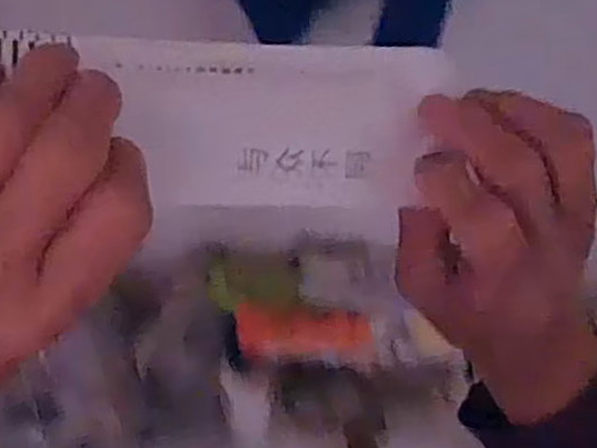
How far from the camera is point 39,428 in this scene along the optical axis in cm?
63.0

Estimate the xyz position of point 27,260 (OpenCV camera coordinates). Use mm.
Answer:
(-73, 10, 193)

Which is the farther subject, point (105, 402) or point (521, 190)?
point (105, 402)

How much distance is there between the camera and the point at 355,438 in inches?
30.00

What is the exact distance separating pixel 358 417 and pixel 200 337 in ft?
0.658

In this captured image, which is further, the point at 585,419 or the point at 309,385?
the point at 309,385

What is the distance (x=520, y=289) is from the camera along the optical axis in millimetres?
255

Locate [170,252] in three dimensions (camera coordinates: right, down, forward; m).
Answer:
(-0.118, 0.027, 0.665)

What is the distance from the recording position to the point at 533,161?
0.249m

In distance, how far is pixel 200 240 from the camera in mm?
671

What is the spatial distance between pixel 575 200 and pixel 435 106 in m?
0.063

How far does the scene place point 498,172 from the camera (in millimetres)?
250

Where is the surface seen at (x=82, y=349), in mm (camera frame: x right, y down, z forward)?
(-191, 111, 634)

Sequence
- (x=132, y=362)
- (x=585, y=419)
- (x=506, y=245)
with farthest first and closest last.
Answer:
(x=132, y=362) > (x=585, y=419) > (x=506, y=245)

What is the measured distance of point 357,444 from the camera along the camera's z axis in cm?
76.2

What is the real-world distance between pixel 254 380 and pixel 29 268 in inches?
21.61

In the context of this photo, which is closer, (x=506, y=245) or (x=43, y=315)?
(x=43, y=315)

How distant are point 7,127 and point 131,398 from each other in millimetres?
516

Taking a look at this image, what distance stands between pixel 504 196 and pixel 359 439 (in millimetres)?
568

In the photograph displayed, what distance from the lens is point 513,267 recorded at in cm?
25.0

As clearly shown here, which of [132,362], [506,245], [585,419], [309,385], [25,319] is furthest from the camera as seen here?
[309,385]

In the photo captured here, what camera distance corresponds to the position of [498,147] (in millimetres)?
252

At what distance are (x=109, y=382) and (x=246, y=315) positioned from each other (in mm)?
139
